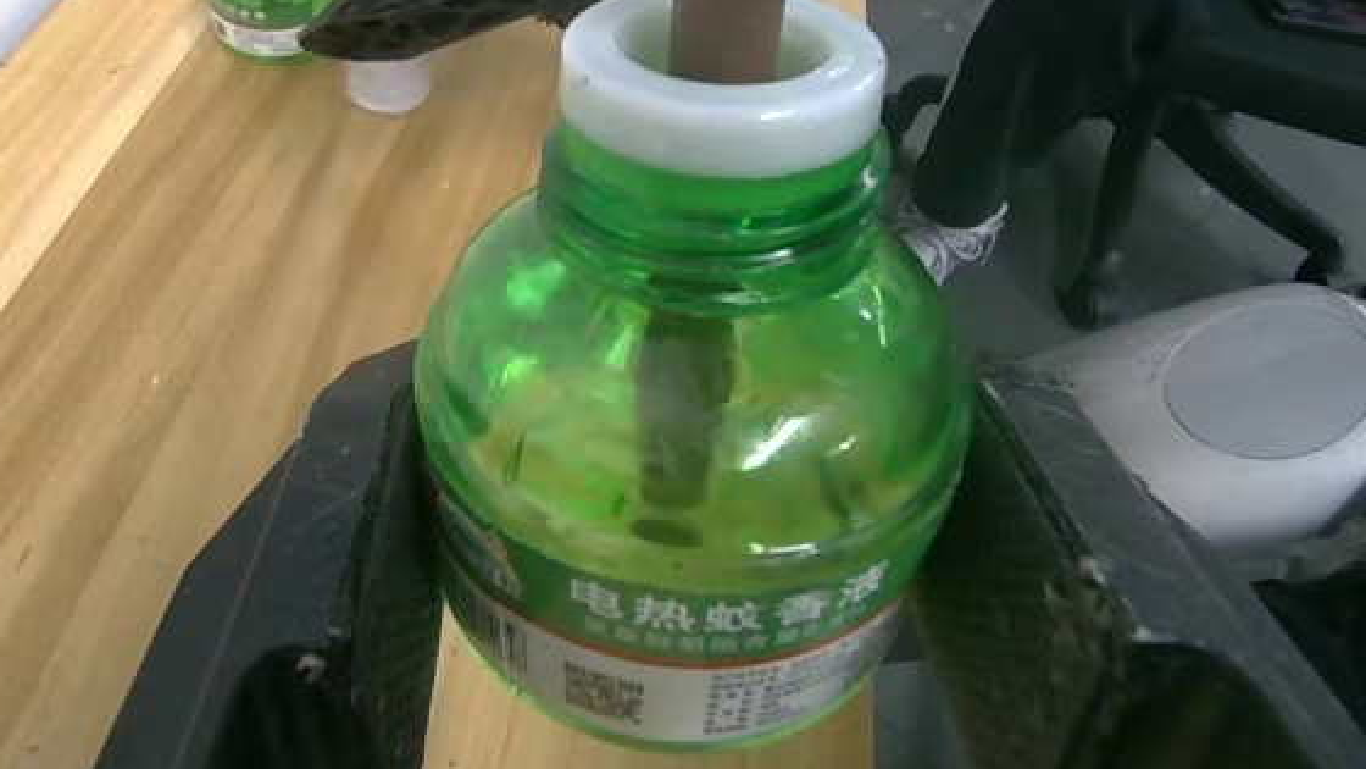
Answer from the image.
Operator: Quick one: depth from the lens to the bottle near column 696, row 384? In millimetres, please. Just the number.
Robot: 64
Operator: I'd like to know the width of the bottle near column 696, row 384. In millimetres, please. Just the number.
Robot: 40
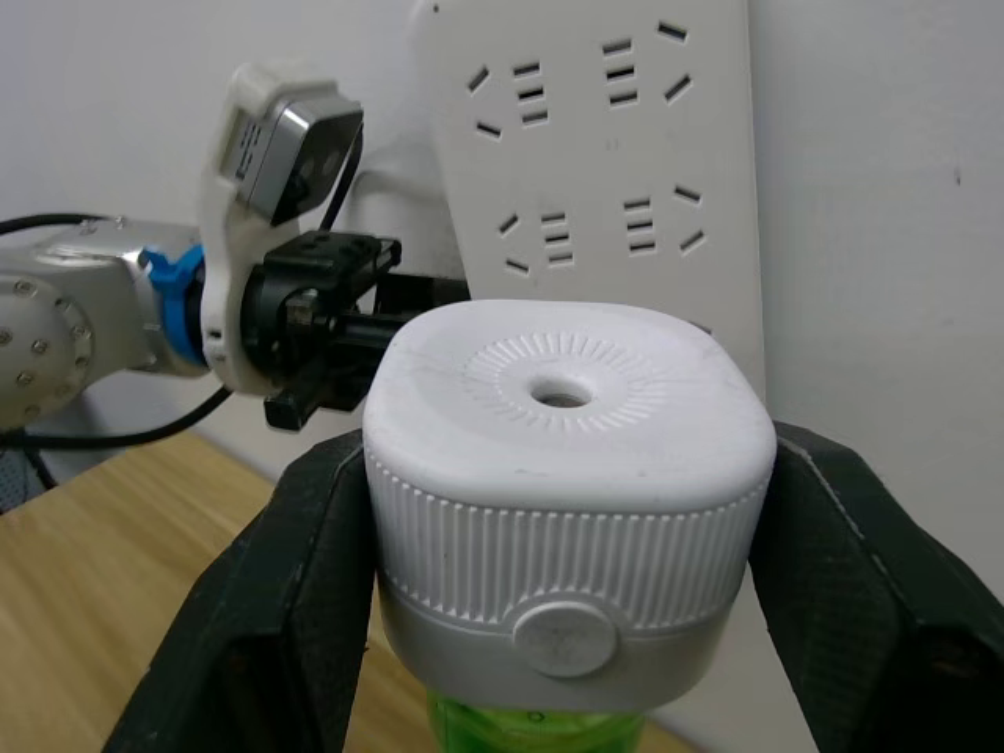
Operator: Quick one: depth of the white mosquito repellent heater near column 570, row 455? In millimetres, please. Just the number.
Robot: 72
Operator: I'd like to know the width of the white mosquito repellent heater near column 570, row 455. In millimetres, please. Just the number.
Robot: 49
